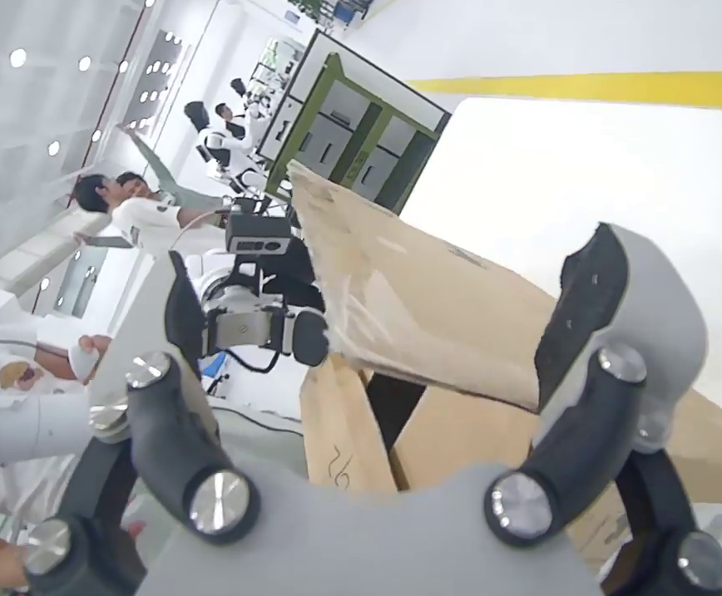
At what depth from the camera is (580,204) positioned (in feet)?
1.266

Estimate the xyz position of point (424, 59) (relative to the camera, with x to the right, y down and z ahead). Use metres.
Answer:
(0.460, -1.811, 2.777)

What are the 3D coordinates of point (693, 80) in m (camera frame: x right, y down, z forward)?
(0.914, -0.586, 0.920)

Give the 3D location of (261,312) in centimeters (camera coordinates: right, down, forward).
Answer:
(-10.7, 1.5, 43.4)

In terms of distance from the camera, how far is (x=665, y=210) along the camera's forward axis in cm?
30.1

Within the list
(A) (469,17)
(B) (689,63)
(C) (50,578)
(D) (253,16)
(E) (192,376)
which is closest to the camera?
(C) (50,578)

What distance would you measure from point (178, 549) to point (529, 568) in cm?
4.7

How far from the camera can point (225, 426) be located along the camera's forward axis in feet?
3.169

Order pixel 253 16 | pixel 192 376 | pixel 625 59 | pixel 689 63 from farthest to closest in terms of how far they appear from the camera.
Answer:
pixel 253 16
pixel 625 59
pixel 689 63
pixel 192 376

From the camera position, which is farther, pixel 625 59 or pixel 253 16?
pixel 253 16

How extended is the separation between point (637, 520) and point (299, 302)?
16.10 inches

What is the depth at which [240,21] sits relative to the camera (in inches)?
206.85

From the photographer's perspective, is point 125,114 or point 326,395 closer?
point 326,395

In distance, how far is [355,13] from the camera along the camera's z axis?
4976 mm

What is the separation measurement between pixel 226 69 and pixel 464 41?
443.7 centimetres

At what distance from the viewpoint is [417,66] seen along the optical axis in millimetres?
2849

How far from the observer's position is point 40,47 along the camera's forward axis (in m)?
4.088

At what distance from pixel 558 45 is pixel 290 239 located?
1.714m

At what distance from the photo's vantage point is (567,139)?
0.427m

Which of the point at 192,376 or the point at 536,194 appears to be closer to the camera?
the point at 192,376

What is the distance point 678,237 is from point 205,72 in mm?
6540

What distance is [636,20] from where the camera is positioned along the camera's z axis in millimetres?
1134
